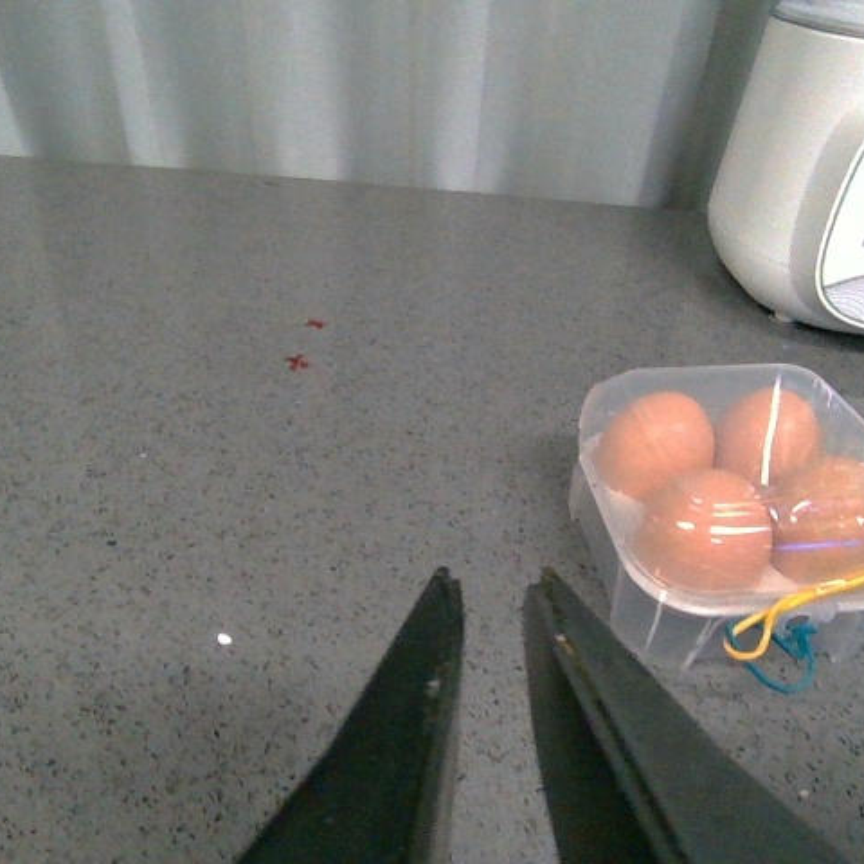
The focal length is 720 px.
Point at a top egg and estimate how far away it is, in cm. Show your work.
Location: (661, 440)
Endpoints: (596, 469), (705, 417)
Apparent span = sqrt((705 - 596)^2 + (469 - 417)^2) = 121 px
Physical span: about 4.5 cm
Distance from the camera = focal length * physical span / apparent span = 720 * 4.5 / 121 = 26.8 cm
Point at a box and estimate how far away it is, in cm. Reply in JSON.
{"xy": [852, 513], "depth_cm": 22.9}
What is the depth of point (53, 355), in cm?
39.4
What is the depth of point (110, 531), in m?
0.283
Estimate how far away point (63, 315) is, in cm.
43.3
